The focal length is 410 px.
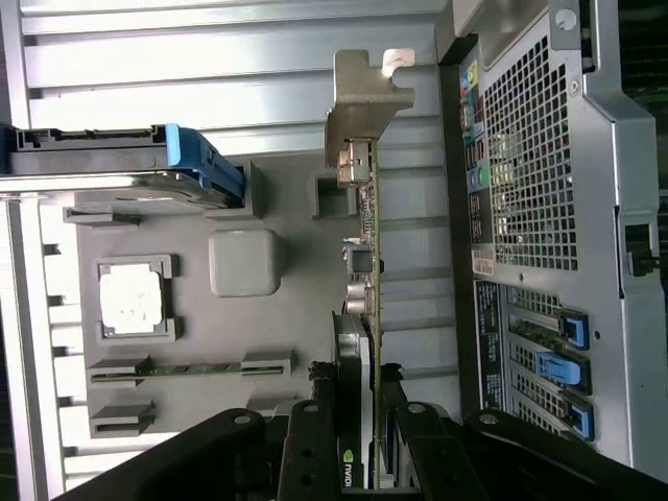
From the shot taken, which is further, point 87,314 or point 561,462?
point 87,314

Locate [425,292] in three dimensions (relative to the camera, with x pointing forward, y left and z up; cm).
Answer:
(32.3, -7.3, -2.9)

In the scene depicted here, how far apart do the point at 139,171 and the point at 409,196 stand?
0.208m

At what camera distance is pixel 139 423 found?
293 mm

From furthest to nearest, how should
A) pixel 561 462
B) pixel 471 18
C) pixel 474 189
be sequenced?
pixel 474 189 → pixel 471 18 → pixel 561 462

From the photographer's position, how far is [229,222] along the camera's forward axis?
1.023 feet

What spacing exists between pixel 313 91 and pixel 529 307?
22.0cm

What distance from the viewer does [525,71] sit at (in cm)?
21.3

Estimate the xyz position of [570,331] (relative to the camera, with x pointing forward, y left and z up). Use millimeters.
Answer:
(191, -111, -36)

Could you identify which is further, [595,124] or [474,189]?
[474,189]

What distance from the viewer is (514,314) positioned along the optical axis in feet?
0.950

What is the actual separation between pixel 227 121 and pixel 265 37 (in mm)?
71

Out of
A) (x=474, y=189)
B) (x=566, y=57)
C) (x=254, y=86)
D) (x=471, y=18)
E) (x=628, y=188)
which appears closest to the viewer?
(x=628, y=188)

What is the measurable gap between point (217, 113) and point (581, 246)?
0.864ft

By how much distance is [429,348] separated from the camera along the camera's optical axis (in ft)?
1.062

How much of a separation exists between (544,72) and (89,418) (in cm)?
37.7

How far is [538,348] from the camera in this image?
0.260m

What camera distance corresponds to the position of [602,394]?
0.561ft

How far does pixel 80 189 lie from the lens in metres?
0.171

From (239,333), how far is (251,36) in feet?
0.752

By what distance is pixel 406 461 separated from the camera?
89 millimetres

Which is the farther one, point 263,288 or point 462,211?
point 462,211

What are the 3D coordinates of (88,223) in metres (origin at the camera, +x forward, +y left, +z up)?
(0.287, 0.173, 0.022)
